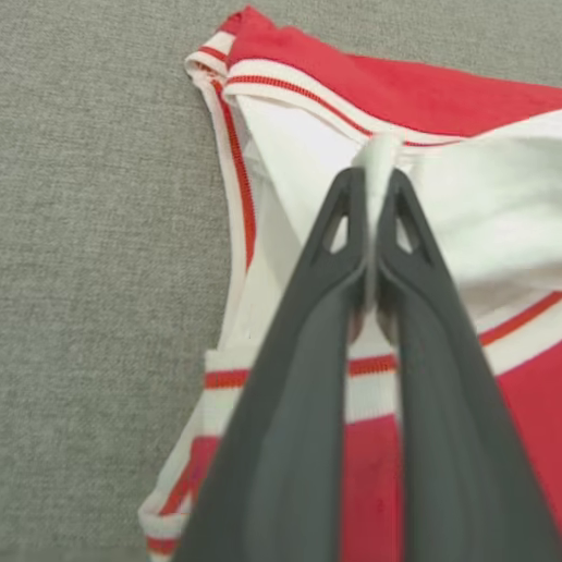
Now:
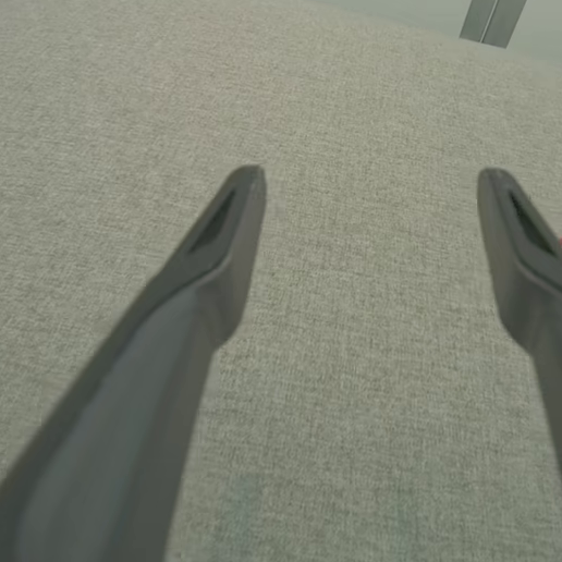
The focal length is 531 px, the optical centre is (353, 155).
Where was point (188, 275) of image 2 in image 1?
on the gripper
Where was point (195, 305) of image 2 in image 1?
on the gripper
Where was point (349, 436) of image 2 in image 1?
[178, 283]
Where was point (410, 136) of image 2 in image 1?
out of view
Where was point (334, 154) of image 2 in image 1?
out of view
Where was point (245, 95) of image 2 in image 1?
out of view
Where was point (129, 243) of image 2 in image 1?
out of view
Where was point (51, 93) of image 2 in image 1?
out of view
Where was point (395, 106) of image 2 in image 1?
out of view
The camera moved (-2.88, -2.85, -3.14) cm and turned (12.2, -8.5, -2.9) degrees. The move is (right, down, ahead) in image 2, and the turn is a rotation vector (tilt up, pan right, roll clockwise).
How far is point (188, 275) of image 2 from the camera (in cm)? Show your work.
Same point in image 1: it moves with the camera, so can't triangulate
Depth ≈ 7.9 cm
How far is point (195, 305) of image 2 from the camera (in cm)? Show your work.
Same point in image 1: it moves with the camera, so can't triangulate
Depth ≈ 7.6 cm
